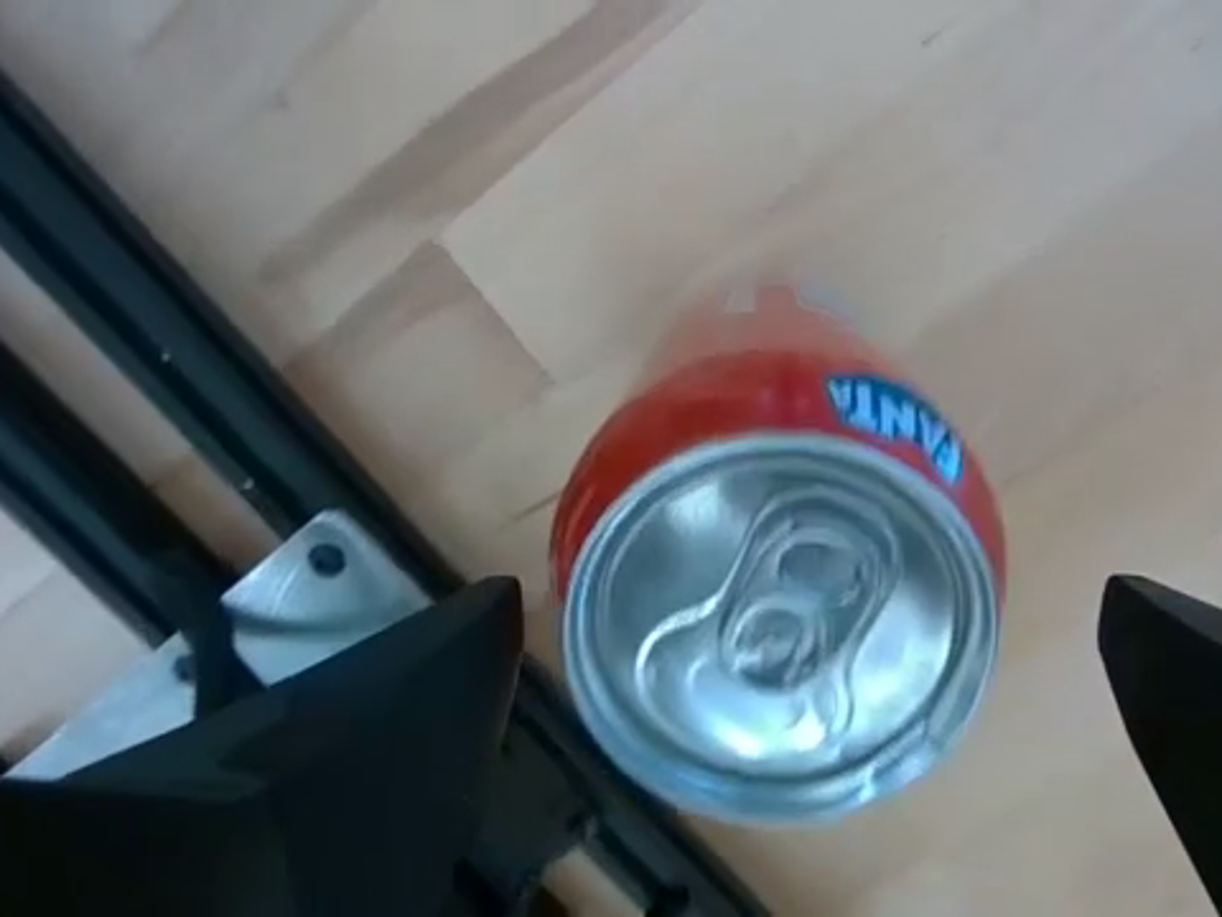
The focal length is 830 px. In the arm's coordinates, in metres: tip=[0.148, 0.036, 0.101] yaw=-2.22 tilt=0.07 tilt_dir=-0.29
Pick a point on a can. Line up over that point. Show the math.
Can: pixel (777, 548)
Spot straight below the gripper: (801, 610)
Gap right in the image ≈ -0.004 m
Gap up in the image ≈ 0.012 m
Image right, in the arm's axes = (cos(yaw), sin(yaw)) = (cos(-2.22), sin(-2.22)) = (-0.605, -0.797)
Image up, in the arm's axes = (-sin(yaw), cos(yaw)) = (0.797, -0.605)
Move = gap right * image right + gap up * image up = -0.004 * (-0.605, -0.797) + 0.012 * (0.797, -0.605) = (0.012, -0.004) m
Goal = tip + move = (0.148, 0.036) + (0.012, -0.004) = (0.160, 0.032) m
Distance to move = sqrt(0.012^2 + (-0.004)^2) = 0.013 m
Lined up before the move (within 0.02 m)? 0.013 < 0.02, so yes
